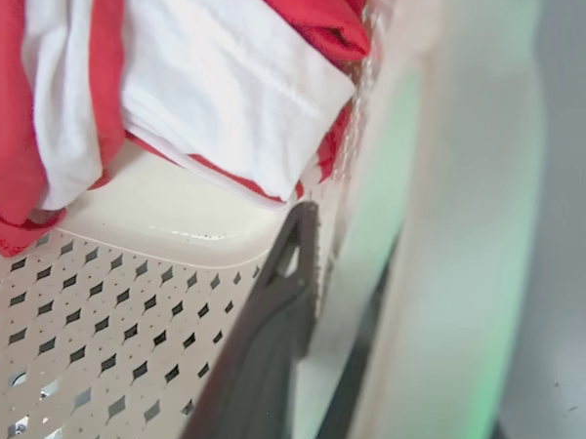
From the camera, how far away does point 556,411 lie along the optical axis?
41.6cm

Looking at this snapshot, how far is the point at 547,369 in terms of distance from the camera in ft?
1.324

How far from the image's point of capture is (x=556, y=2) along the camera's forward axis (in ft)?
1.009

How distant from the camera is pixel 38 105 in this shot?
188 mm

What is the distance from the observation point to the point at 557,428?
0.423m

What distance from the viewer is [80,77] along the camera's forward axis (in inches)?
7.33
